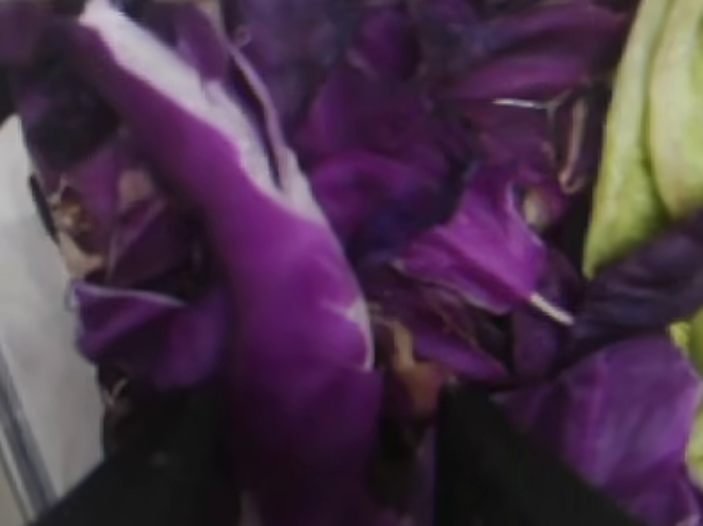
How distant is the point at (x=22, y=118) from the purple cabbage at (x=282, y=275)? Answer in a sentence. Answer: The vector from the purple cabbage at (x=282, y=275) to the point at (x=22, y=118) has a length of 4.3 cm.
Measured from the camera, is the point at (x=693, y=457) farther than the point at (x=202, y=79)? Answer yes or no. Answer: yes
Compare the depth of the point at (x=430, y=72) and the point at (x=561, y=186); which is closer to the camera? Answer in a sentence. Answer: Looking at the point at (x=430, y=72) and the point at (x=561, y=186), what sits nearer the lens is the point at (x=430, y=72).
